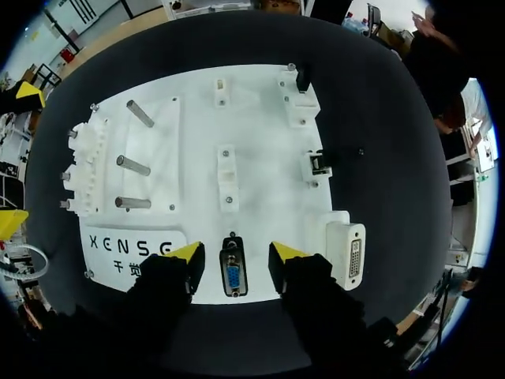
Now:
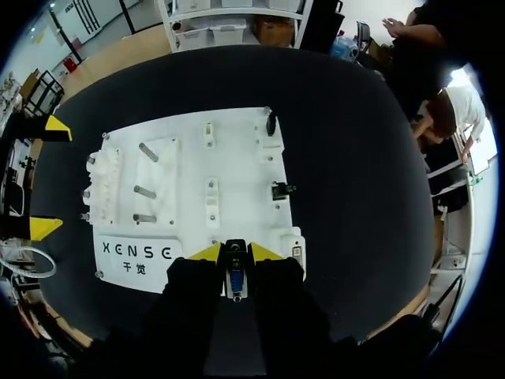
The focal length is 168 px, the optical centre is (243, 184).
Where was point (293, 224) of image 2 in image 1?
[334, 207]
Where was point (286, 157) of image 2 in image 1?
[320, 123]
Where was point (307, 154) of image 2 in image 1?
[342, 121]
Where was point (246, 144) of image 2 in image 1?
[271, 104]
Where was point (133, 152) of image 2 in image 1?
[125, 120]
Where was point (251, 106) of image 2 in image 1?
[271, 63]
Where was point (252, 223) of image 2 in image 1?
[285, 206]
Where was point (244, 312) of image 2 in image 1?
[267, 319]
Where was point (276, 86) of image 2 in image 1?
[298, 47]
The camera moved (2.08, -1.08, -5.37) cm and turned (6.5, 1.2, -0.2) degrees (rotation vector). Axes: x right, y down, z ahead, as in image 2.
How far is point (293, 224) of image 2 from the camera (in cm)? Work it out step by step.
In image 1: (334, 207)
Lens distortion: too large to triangulate
Estimated depth ≈ 19.6 cm
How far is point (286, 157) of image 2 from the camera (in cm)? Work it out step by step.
In image 1: (320, 123)
Lens distortion: too large to triangulate
Estimated depth ≈ 21.8 cm
